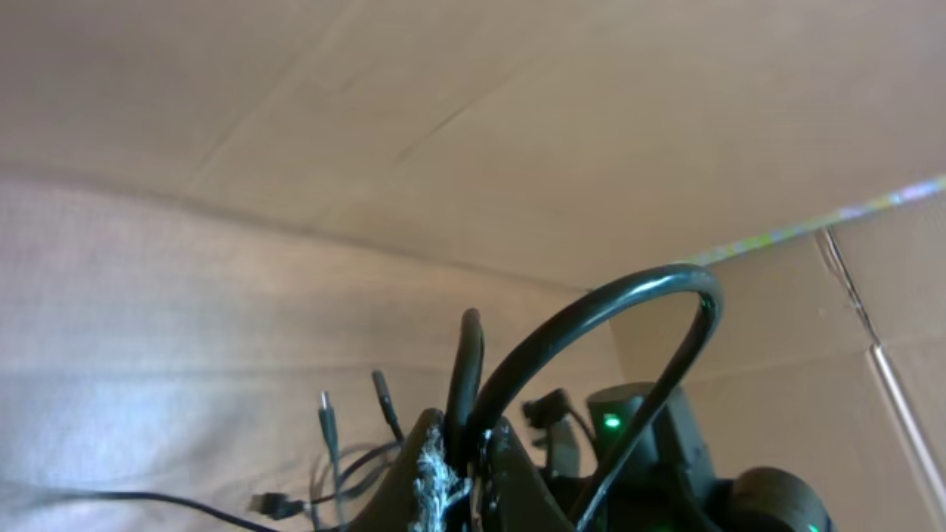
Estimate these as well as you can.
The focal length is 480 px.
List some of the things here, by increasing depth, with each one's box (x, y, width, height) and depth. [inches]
- black USB cable: [318, 392, 29, 140], 20.1 in
- black USB cable: [372, 369, 33, 74], 22.7 in

